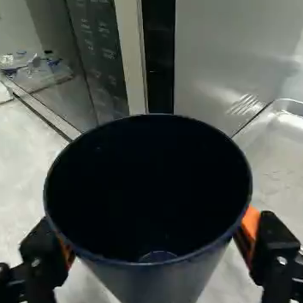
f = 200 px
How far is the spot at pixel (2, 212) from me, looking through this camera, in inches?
Depth: 10.9 in.
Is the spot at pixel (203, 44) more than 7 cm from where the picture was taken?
Yes.
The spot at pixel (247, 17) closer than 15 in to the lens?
Yes.
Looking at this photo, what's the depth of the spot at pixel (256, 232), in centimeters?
Somewhere near 9.9 cm.
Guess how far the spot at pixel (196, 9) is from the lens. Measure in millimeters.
Somewhere near 140 mm.
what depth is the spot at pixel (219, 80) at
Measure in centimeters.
Close to 20.9 cm.
